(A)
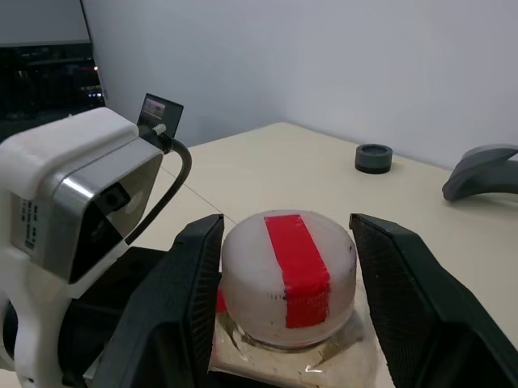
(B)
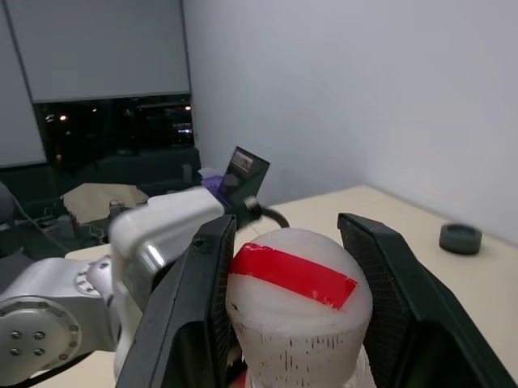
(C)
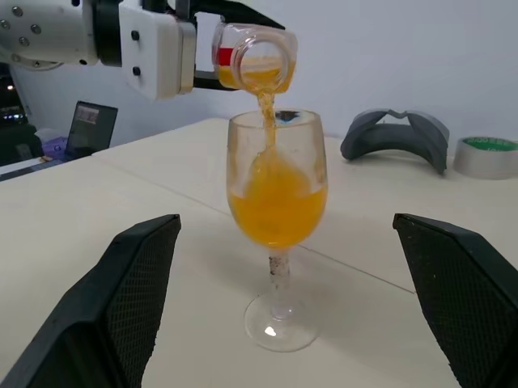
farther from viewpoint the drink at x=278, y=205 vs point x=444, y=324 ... drink at x=278, y=205
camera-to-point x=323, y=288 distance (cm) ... 30.5
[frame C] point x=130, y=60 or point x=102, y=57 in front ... point x=130, y=60
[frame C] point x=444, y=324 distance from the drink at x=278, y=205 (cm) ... 12.8
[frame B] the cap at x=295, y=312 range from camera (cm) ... 6.9
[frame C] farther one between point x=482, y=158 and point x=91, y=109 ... point x=91, y=109
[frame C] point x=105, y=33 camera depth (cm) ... 21.2
